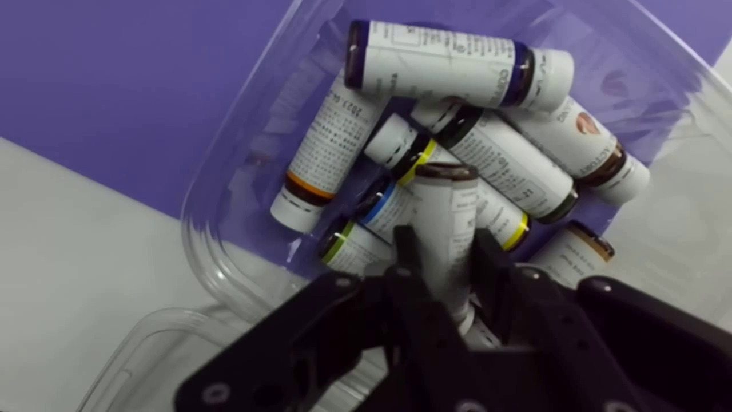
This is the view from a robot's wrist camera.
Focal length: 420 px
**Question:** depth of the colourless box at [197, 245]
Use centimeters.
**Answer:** Around 20.7 cm

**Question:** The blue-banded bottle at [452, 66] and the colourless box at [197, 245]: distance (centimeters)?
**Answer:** Around 14.6 cm

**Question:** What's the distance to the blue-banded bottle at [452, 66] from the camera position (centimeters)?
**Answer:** Around 14.1 cm

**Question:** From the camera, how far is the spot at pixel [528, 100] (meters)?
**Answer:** Around 0.149 m

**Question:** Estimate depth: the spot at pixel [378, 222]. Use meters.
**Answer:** Around 0.182 m

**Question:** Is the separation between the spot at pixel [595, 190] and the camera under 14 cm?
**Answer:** No

